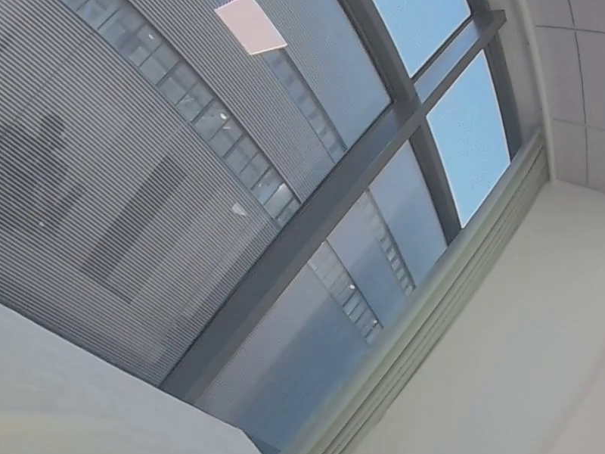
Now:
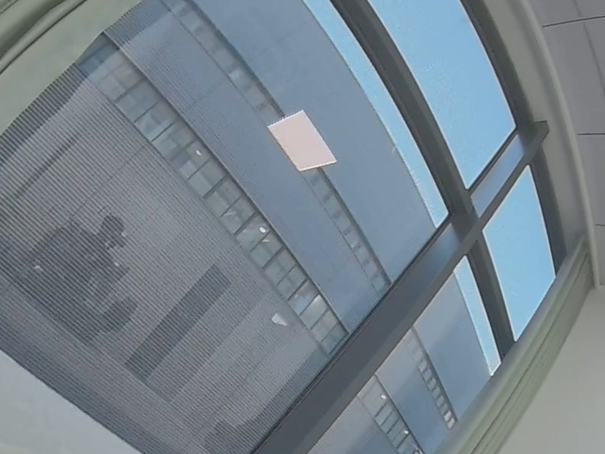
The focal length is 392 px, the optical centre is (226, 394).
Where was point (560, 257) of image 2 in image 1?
[515, 146]
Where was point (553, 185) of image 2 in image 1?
[510, 74]
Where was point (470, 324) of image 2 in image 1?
[413, 212]
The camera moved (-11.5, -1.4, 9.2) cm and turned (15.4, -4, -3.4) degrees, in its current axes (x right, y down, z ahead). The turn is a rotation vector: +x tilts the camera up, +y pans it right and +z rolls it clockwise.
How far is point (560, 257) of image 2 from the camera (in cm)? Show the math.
Same point in image 1: (515, 146)
Lens distortion: too large to triangulate
Depth ≈ 190.8 cm
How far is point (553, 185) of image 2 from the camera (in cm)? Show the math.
Same point in image 1: (510, 74)
Lens distortion: too large to triangulate
Depth ≈ 164.9 cm
